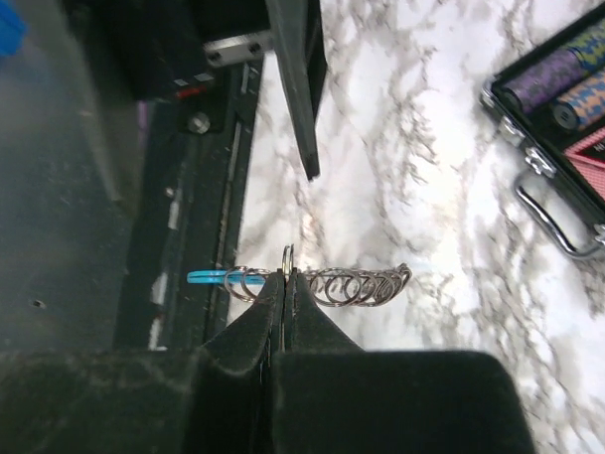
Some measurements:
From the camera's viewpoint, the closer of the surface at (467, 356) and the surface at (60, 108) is the surface at (467, 356).
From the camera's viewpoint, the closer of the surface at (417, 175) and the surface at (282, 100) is the surface at (417, 175).
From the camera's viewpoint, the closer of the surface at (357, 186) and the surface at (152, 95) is the surface at (152, 95).
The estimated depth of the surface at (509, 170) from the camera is 0.42 meters.
